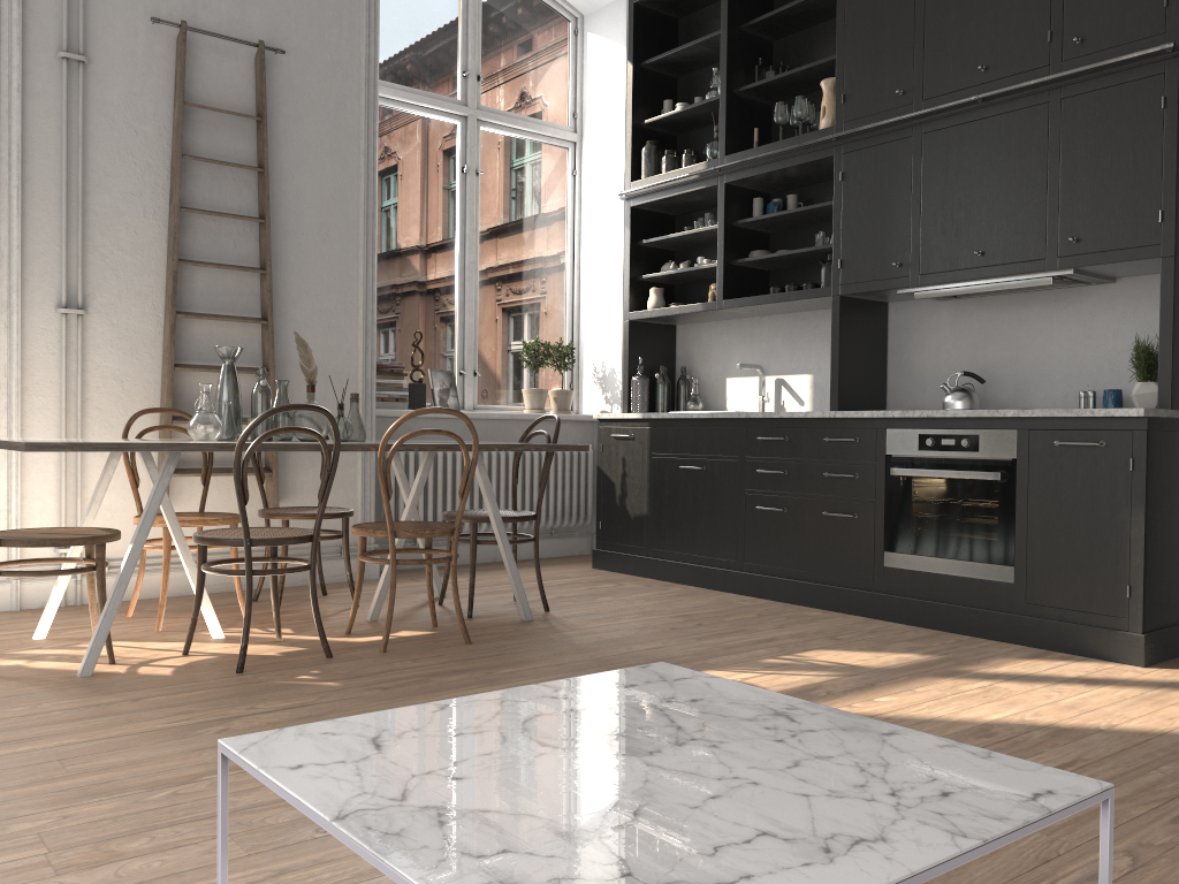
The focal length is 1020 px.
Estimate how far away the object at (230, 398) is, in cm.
419.7
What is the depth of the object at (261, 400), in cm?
417.1
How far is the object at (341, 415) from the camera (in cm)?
437.5
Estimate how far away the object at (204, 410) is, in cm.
390.5
